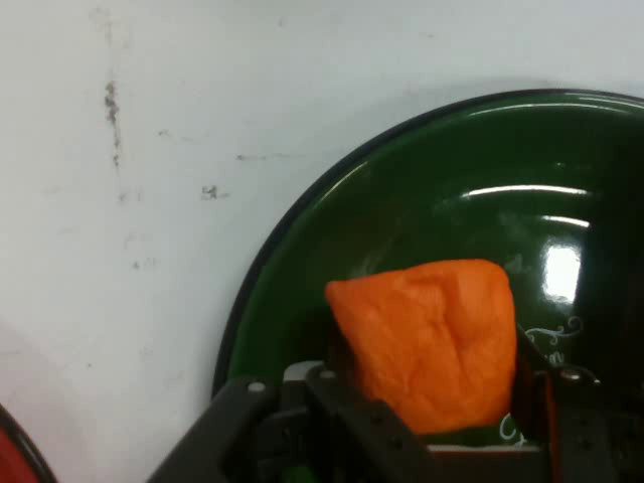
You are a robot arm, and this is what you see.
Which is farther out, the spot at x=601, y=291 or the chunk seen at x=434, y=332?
spot at x=601, y=291
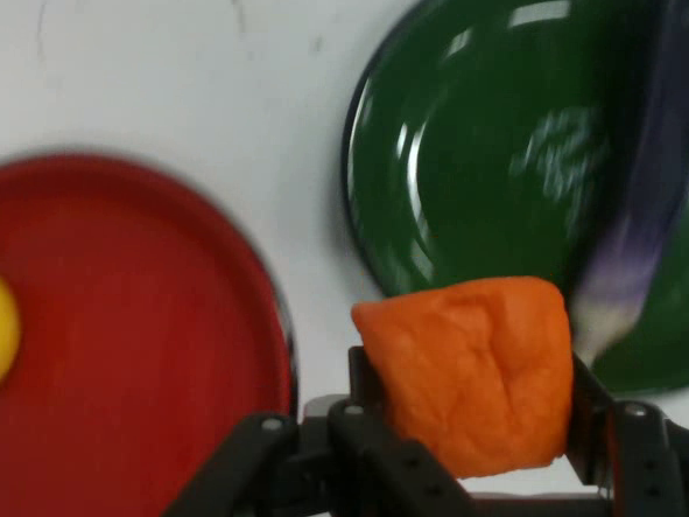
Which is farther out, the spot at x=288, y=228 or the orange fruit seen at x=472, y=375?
spot at x=288, y=228
